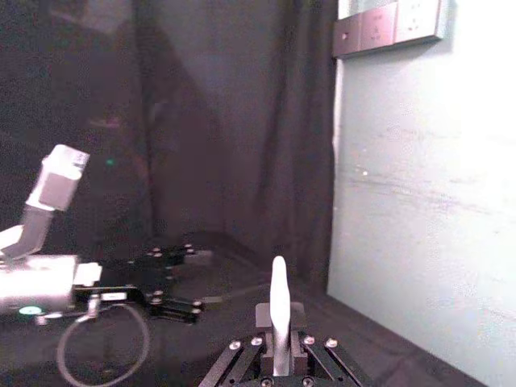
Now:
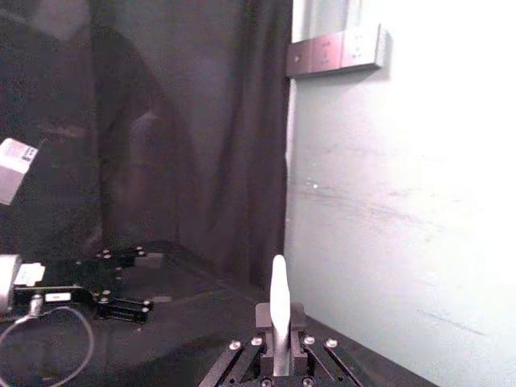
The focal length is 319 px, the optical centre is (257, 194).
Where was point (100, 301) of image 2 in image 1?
[152, 301]
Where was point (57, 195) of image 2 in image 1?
[110, 189]
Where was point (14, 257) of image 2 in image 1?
[73, 258]
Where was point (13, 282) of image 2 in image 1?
[73, 282]
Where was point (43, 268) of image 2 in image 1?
[100, 267]
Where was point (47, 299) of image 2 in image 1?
[104, 298]
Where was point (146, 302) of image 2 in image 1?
[197, 303]
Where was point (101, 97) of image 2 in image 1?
[146, 92]
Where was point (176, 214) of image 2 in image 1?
[221, 204]
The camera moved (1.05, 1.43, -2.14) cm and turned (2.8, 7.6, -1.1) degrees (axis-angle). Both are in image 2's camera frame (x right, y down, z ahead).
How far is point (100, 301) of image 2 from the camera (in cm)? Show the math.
Match in image 1: (152, 301)
Lens distortion: small
Corrected for the turn = (152, 301) rotated by (-2.8, -7.6, 1.1) degrees = (98, 323)
Disparity in y = 323 − 301 = 22 px
Pixels from centre = 323 − 194 = 129 px
Depth = (focal length × move down − pixels from centre × move ahead) / disparity = (319 × 1.43 − 129 × (-2.14)) / 22 = (456.17 − (-276.06)) / 22 = 732.23 / 22 = 33.3 cm
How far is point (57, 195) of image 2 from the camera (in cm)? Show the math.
Match in image 1: (110, 189)
Lens distortion: small
Corrected for the turn = (110, 189) rotated by (-2.8, -7.6, 1.1) degrees = (55, 201)
Disparity in y = 201 − 195 = 6 px, too small to triangulate
Estimated depth ≈ 72.2 cm
